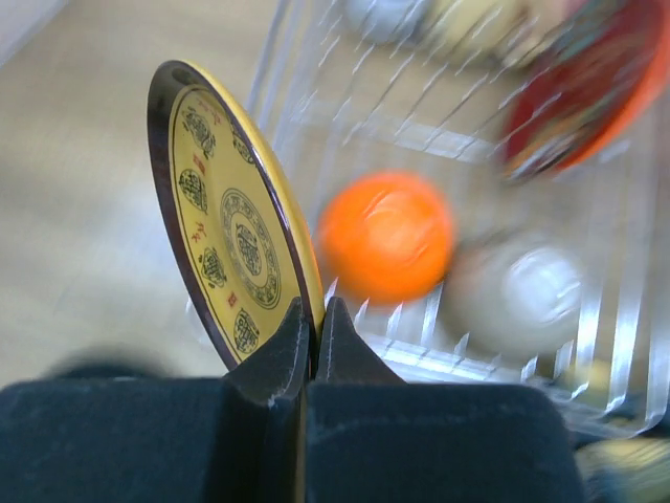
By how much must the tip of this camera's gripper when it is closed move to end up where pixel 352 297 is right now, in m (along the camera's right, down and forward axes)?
(0.019, 0.020, 0.224)

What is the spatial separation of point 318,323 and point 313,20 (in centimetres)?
40.1

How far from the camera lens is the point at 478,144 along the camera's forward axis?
0.403 metres

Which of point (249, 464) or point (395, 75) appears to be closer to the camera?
point (249, 464)

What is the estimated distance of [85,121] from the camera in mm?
398

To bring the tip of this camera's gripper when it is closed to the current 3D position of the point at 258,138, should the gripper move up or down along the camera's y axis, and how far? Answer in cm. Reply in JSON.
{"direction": "up", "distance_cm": 5.4}

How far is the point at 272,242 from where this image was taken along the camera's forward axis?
167mm

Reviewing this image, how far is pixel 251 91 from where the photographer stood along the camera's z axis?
40.8 cm

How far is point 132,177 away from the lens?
390mm

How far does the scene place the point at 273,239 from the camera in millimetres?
165

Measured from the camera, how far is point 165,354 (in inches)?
14.28

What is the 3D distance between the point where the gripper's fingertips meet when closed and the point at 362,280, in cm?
17.4

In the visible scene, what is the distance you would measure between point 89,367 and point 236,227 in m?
0.266

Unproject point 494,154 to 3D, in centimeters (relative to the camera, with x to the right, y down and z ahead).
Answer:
(15.4, -9.7, 40.2)

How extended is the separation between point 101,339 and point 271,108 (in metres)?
0.267

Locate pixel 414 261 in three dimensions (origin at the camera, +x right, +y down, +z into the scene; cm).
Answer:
(5.6, 0.6, 30.5)

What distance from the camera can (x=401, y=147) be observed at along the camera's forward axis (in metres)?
0.401

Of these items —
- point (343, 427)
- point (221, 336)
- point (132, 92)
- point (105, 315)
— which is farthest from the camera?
point (132, 92)

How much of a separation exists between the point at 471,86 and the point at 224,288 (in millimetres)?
336

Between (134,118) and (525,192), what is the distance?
1.272 ft

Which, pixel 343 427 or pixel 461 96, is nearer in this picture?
pixel 343 427

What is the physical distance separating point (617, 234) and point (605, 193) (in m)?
0.041

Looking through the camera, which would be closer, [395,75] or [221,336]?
[221,336]

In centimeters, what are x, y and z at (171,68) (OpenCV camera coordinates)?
(-6.4, -7.1, 15.7)

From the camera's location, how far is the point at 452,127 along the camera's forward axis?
0.406 meters

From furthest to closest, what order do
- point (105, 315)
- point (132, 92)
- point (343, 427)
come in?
point (132, 92) → point (105, 315) → point (343, 427)

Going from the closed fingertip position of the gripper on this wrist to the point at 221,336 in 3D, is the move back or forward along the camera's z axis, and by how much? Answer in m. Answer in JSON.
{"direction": "forward", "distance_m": 0.070}
